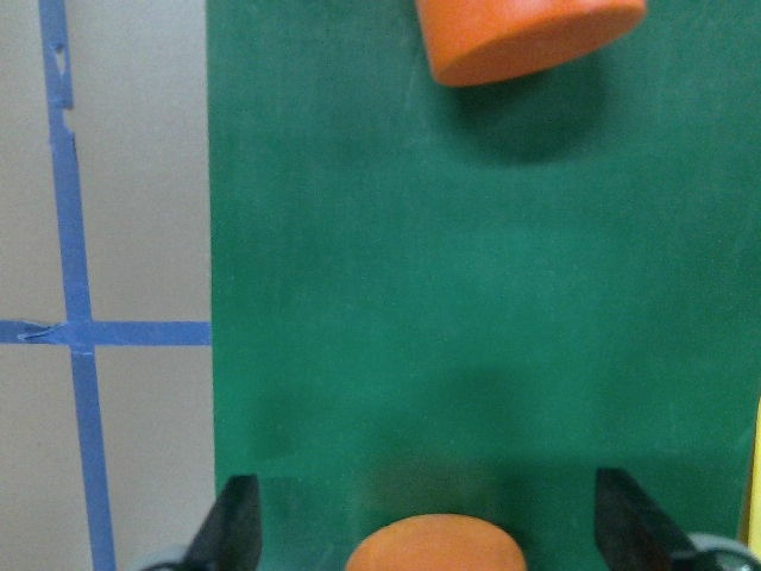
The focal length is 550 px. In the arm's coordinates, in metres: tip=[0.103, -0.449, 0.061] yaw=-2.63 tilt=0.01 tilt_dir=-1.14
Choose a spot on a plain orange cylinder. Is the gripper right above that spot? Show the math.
Plain orange cylinder: at (479, 41)
Spot straight below the gripper: (423, 484)
Offset right in the image ≈ 0.011 m
Offset up in the image ≈ 0.113 m
Image right, in the arm's axes = (cos(yaw), sin(yaw)) = (cos(-2.63), sin(-2.63)) = (-0.872, -0.490)
Image up, in the arm's axes = (-sin(yaw), cos(yaw)) = (0.490, -0.872)
Move = offset right × image right + offset up × image up = 0.011 × (-0.872, -0.490) + 0.113 × (0.490, -0.872) = (0.046, -0.104) m
Target = tip + move = (0.103, -0.449) + (0.046, -0.104) = (0.149, -0.553) m
Length of the move = √(0.046² + (-0.104)²) = 0.114 m
Lined up (within 0.02 m)? 0.114 ≥ 0.02, so no
